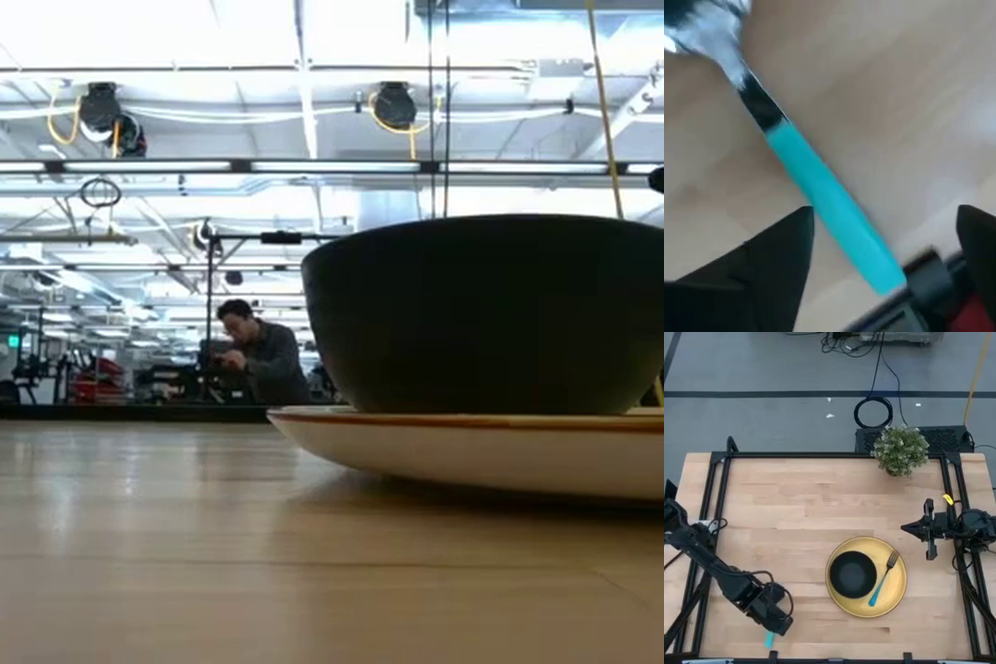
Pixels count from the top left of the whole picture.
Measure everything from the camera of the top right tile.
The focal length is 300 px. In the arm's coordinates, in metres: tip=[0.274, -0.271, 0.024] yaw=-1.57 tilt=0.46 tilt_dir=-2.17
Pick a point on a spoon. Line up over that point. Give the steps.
Spoon: at (780, 147)
Going straight down, the gripper lands at: (859, 178)
Error right in the image ≈ -0.032 m
Error up in the image ≈ 0.025 m
Image right, in the arm's axes = (cos(yaw), sin(yaw)) = (cos(-1.57), sin(-1.57)) = (0.001, -1.000)
Image up, in the arm's axes = (-sin(yaw), cos(yaw)) = (1.000, 0.001)
Move = error right × image right + error up × image up = -0.032 × (0.001, -1.000) + 0.025 × (1.000, 0.001) = (0.025, 0.032) m
New position = tip + move = (0.274, -0.271) + (0.025, 0.032) = (0.299, -0.239) m
Length of the move = √(0.025² + 0.032²) = 0.041 m
Lined up before the move (within 0.02 m)? 0.041 ≥ 0.02, so no
